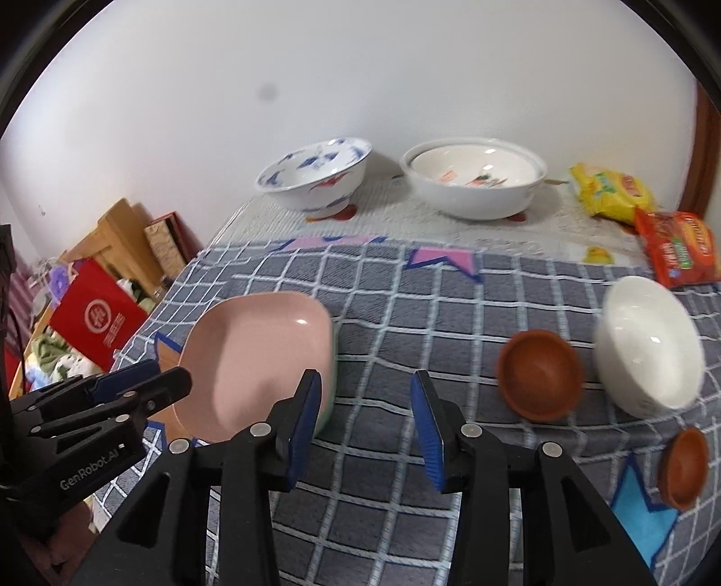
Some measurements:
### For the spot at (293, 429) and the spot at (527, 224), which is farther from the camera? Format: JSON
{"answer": "spot at (527, 224)"}

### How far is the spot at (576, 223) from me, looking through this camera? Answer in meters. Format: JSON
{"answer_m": 0.290}

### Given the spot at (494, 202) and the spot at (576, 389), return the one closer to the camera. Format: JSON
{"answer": "spot at (576, 389)"}

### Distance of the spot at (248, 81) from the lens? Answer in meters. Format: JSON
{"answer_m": 0.350}

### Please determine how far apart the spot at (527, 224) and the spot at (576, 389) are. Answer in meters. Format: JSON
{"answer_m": 0.237}

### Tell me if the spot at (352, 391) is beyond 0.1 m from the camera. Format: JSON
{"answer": true}

